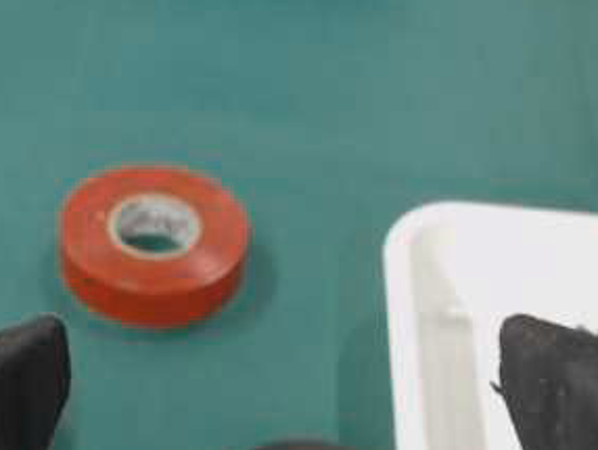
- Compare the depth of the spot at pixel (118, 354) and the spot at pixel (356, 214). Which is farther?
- The spot at pixel (356, 214) is further.
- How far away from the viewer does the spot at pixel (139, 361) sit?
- I'd say 49.2 centimeters.
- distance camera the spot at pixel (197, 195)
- Close to 53.7 centimeters.
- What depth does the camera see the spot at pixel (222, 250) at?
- 51.5 centimeters.
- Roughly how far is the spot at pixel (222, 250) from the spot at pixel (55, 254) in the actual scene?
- 6.8 centimeters or so.
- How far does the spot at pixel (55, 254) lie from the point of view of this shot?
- It's 52.9 centimeters away.
